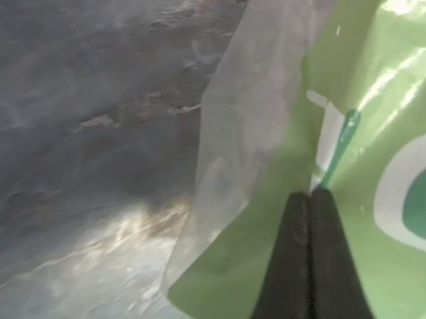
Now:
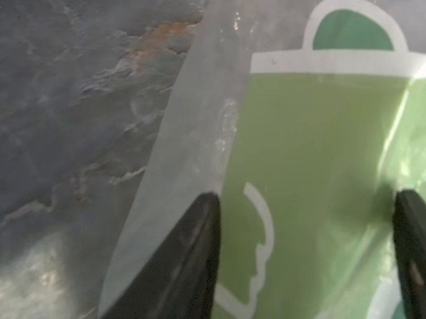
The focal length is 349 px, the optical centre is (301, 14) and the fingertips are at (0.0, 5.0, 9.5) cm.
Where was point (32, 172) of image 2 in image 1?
[105, 89]
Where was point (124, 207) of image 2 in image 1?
[182, 136]
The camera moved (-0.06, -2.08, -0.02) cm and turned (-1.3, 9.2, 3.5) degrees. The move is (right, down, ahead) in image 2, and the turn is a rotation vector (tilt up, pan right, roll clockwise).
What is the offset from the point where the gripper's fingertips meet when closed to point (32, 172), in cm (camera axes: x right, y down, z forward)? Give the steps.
Same point in image 1: (105, 89)
Lens distortion: small
With the camera's turn undone = (105, 89) rotated by (1.3, -9.2, -3.5) degrees = (30, 104)
Disparity in y = 104 - 172 = -68 px
Pixels from centre = 104 - 14 = 90 px
Depth = (focal length * move down - pixels from centre * move ahead) / disparity = (349 * (-2.08) - 90 * (-0.02)) / (-68) = (-725.92 - (-1.8)) / (-68) = -724.12 / (-68) = 10.6 cm
Right of the camera: about -8.2 cm
Down from the camera: about 4.5 cm
Offset = (right, down, depth) - fingertips = (-8.2, 4.5, 10.6) - (0.0, 5.0, 9.5) = (-8.2, -0.5, 1.1) cm
Between the fingers? no
